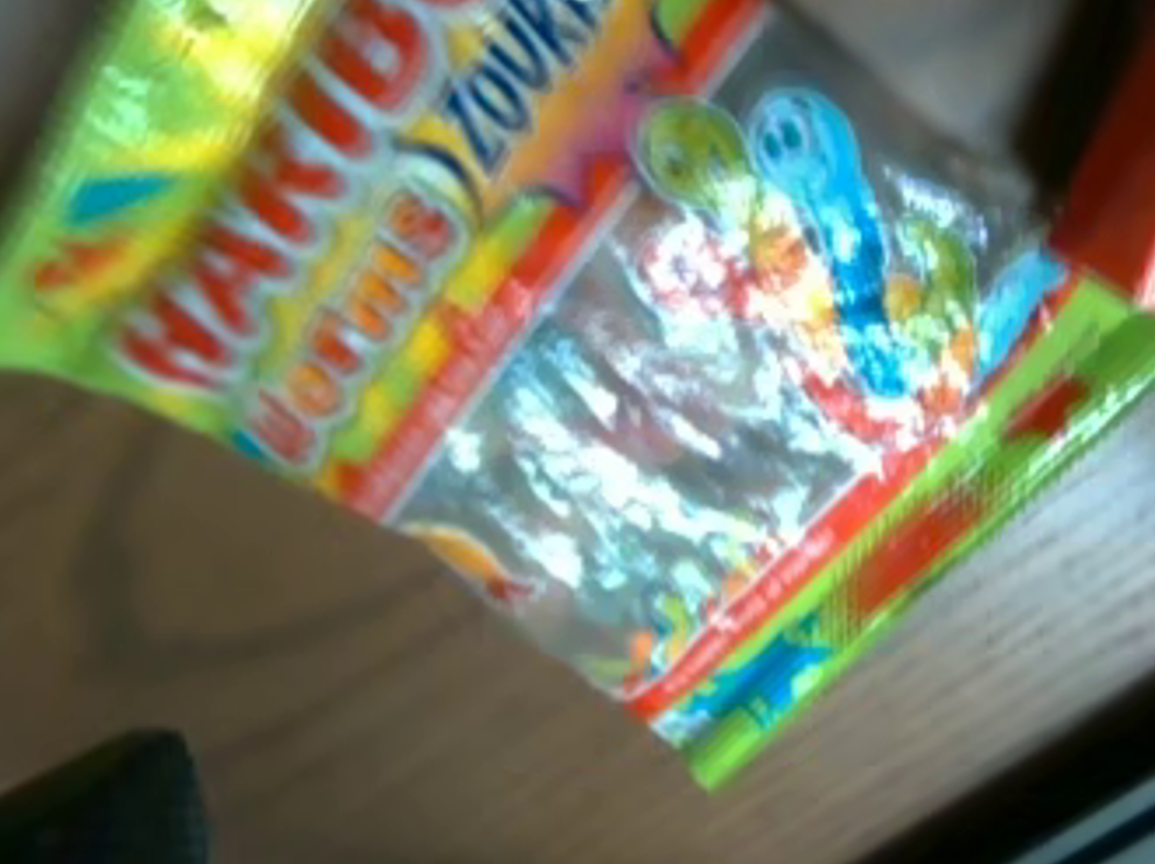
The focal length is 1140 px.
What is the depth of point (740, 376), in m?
0.211
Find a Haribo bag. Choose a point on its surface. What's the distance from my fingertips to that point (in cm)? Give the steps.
Where the fingertips would meet: pixel (702, 792), depth ≈ 9.5 cm
Haribo bag: pixel (484, 225), depth ≈ 19.8 cm
Forward = object depth − fingertip depth = 19.8 − 9.5 = 10.3 cm
Right of the fingertips ≈ -3.9 cm
Down from the fingertips ≈ -6.2 cm
Straight-line distance = √(forward² + right² + down²) = √(10.3² + (-3.9)² + (-6.2)²) = 12.6 cm
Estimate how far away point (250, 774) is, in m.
0.284
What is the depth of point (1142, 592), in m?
0.246
